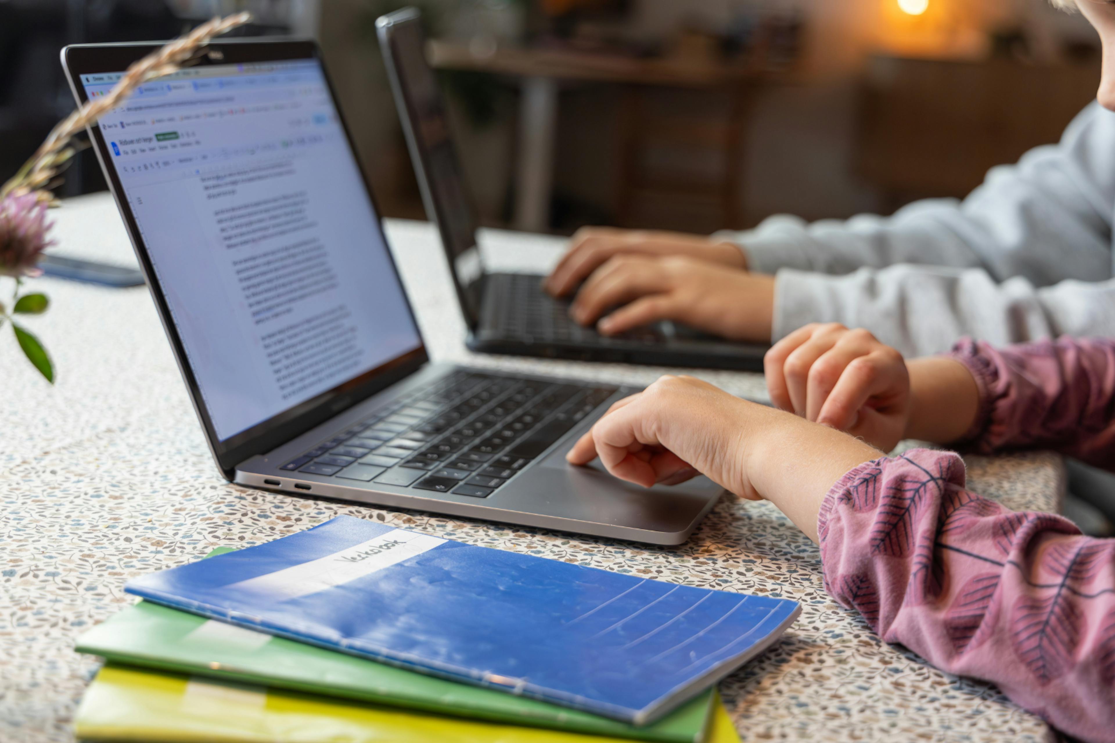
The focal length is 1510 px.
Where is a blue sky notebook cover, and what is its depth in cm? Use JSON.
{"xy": [483, 616], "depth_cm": 44.9}
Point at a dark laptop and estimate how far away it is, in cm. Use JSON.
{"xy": [330, 309], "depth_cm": 62.7}
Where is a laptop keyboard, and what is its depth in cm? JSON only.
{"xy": [454, 435], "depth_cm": 59.2}
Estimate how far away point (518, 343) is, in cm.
74.5
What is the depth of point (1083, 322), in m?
0.71
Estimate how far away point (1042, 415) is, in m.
0.64
